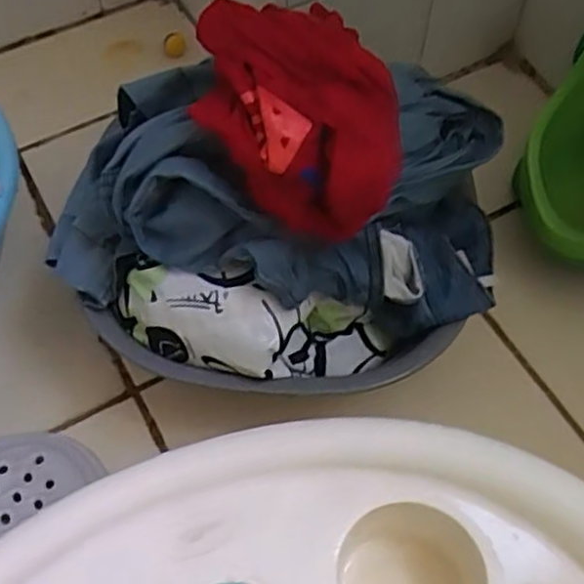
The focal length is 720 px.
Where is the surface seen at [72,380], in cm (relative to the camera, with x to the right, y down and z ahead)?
(-19.0, 7.7, 61.8)

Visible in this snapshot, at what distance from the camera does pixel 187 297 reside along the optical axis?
0.483 m

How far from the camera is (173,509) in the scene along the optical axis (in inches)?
13.75

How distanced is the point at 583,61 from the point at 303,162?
0.314 meters

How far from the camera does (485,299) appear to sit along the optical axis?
1.730 ft

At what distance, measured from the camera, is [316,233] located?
453 millimetres

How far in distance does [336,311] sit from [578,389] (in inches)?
9.70

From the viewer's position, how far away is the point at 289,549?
343 millimetres

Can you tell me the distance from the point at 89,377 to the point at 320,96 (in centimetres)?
33.8

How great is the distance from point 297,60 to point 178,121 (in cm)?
9.7

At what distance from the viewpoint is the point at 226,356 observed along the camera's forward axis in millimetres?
489

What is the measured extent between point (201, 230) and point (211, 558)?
0.685ft

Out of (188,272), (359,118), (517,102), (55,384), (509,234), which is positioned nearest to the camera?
(359,118)

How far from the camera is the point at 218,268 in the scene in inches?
18.65

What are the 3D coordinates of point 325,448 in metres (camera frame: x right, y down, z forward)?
(0.017, 0.079, 0.362)

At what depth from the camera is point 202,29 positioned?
0.445m

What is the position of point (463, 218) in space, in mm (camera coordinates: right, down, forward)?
(131, -56, 564)

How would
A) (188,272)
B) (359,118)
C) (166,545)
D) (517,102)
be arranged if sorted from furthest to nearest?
(517,102), (188,272), (359,118), (166,545)

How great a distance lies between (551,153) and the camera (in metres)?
0.636

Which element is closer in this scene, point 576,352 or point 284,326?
point 284,326

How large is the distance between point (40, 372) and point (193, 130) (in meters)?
0.290

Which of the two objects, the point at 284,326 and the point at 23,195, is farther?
the point at 23,195

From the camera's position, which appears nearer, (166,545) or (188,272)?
(166,545)
